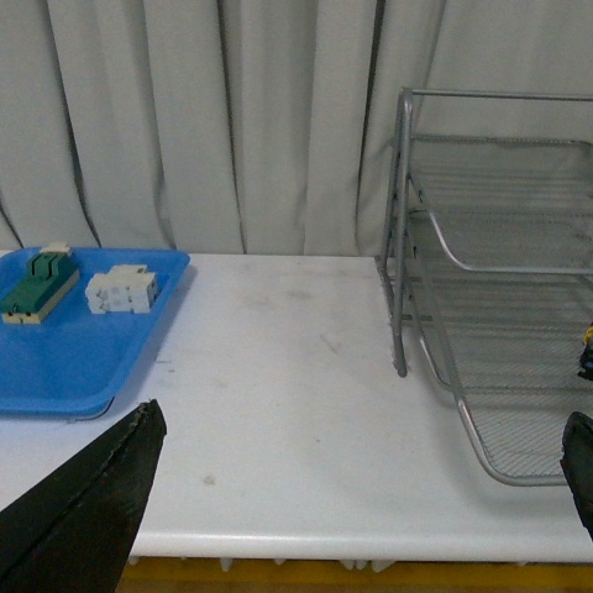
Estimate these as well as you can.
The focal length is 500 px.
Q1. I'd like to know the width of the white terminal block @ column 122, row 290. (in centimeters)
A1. 8.5 centimeters.

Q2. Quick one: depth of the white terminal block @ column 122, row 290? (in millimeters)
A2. 605 millimeters.

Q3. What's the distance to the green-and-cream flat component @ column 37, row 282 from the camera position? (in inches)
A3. 25.2 inches.

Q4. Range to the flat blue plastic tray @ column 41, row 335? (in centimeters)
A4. 56.9 centimeters.

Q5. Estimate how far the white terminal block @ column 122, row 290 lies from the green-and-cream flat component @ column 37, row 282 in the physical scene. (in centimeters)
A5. 13.1 centimeters.

